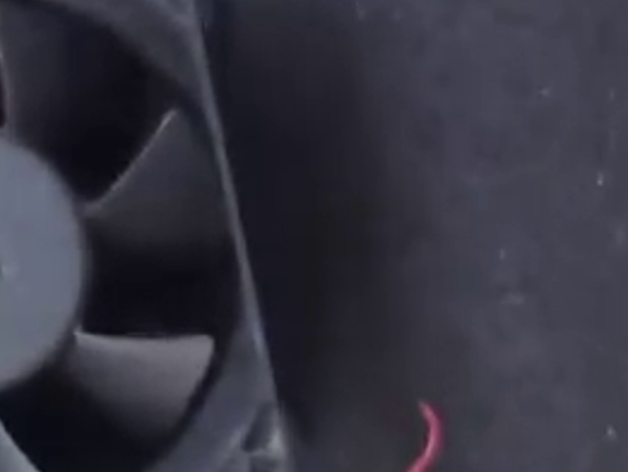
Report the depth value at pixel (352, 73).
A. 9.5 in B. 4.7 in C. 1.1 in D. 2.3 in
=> A
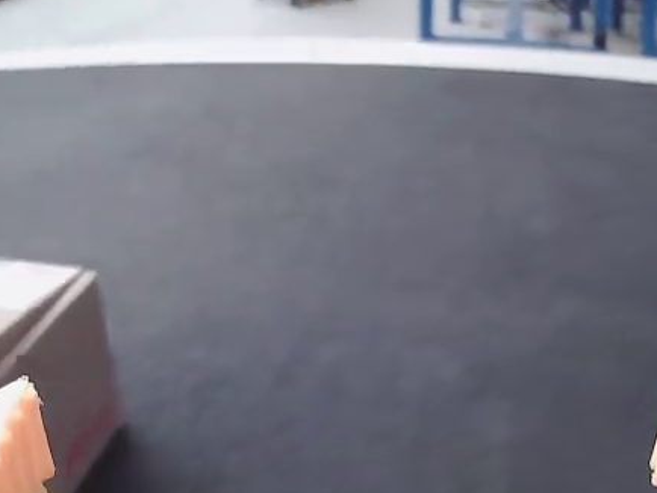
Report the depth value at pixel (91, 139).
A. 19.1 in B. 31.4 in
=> B
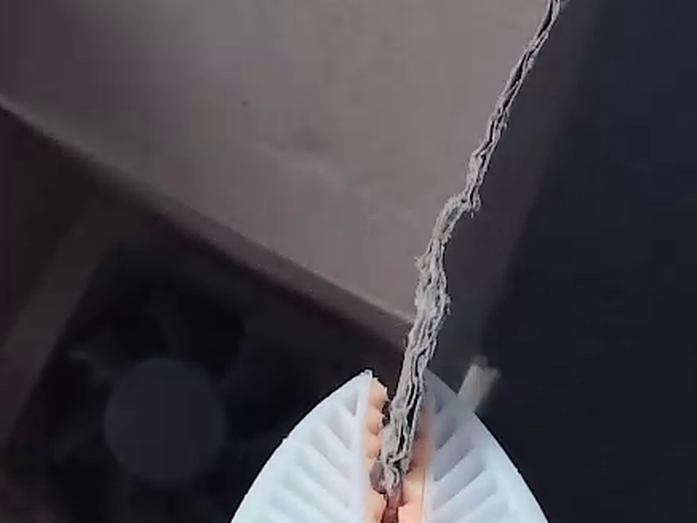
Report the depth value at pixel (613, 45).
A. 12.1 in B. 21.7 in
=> A
